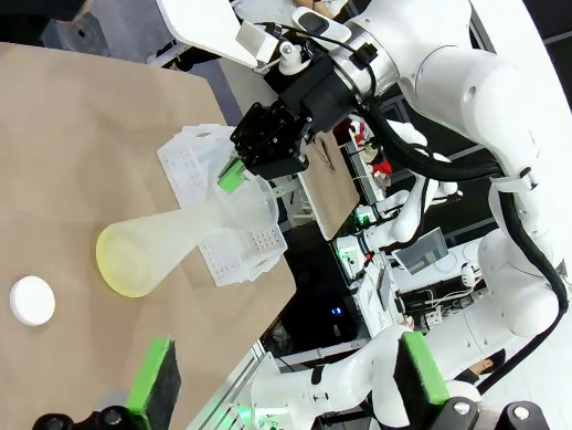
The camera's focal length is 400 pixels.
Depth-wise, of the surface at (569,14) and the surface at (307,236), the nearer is the surface at (307,236).
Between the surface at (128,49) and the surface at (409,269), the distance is 8 feet.
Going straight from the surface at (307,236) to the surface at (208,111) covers 4 feet.
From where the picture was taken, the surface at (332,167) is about 8 feet away.
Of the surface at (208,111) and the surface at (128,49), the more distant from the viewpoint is the surface at (128,49).
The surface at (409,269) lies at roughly 9 feet from the camera.
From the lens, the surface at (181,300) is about 2 feet away.
